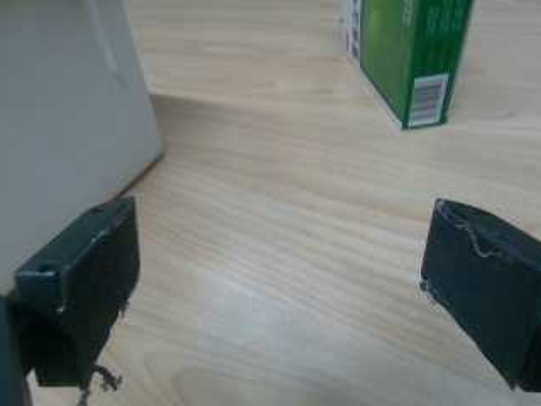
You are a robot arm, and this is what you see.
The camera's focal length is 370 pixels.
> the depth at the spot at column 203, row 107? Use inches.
~11.1 in.
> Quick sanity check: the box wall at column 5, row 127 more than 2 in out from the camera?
Yep.
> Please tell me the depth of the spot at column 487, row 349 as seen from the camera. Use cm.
~7.7 cm.
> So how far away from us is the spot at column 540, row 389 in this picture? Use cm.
~7.0 cm.
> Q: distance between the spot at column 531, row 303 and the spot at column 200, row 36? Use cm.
~42.2 cm.
